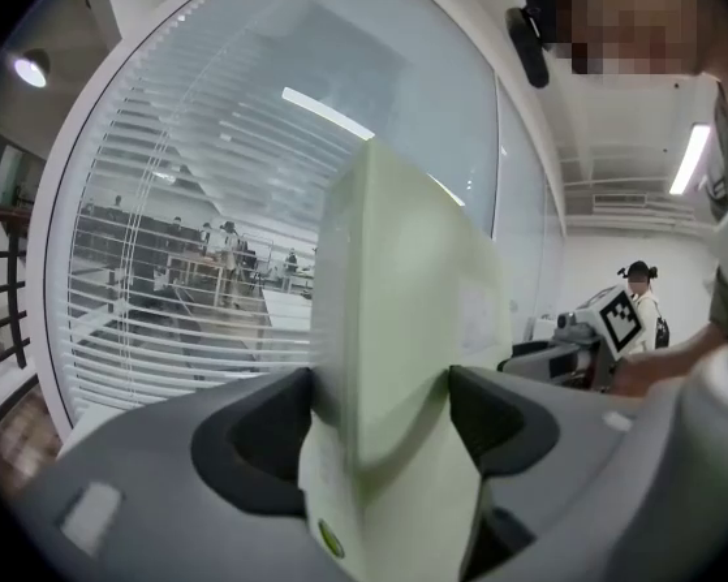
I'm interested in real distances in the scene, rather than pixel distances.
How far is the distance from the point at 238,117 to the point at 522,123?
1.617 metres

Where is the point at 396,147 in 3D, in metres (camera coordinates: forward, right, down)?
(0.371, 0.069, -0.321)

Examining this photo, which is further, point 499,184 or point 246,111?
point 499,184

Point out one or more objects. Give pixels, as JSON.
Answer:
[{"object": "small green dot sticker", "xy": [330, 543]}, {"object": "box", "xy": [405, 336]}]

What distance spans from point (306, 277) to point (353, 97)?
1.261ft

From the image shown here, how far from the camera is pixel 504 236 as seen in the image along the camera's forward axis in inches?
27.40

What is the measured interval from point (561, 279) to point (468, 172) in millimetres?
3242

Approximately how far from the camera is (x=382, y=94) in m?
0.321

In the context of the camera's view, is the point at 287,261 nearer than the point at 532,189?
Yes

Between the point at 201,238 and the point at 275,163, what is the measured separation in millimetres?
166

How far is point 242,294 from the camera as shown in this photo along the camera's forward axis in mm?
295

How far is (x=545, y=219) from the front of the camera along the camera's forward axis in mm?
1172

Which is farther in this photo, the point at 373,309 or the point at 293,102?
the point at 293,102

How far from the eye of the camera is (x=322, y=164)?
0.309 metres

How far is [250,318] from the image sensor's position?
308 millimetres

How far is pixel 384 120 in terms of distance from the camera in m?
0.341

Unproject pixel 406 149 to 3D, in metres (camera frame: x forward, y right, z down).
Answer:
(0.386, 0.097, -0.333)

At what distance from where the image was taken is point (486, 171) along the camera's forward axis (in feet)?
1.843
